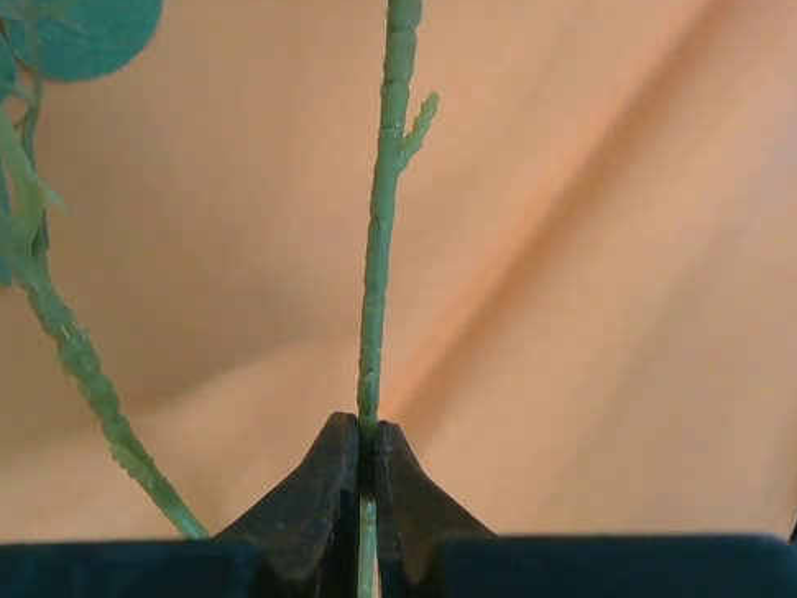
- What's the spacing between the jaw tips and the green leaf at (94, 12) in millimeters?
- about 106 millimetres
